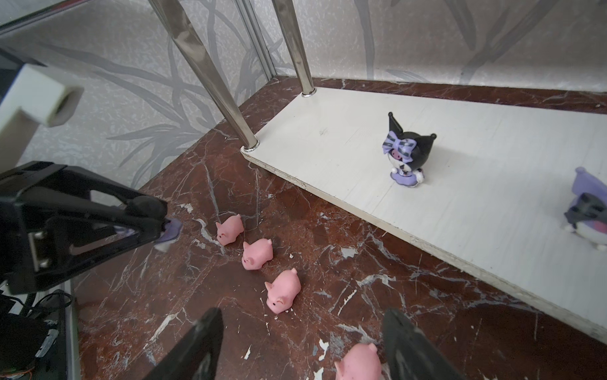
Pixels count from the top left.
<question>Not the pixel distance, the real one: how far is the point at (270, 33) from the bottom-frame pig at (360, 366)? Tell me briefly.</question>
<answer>Approximately 0.800 meters.</answer>
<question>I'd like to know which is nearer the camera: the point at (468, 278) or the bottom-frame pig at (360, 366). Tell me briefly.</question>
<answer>Closer: the bottom-frame pig at (360, 366)</answer>
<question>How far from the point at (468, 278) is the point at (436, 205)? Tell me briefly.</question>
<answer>Roughly 0.081 meters.</answer>
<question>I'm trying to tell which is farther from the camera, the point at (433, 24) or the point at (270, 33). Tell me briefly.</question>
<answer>I'd go with the point at (270, 33).</answer>
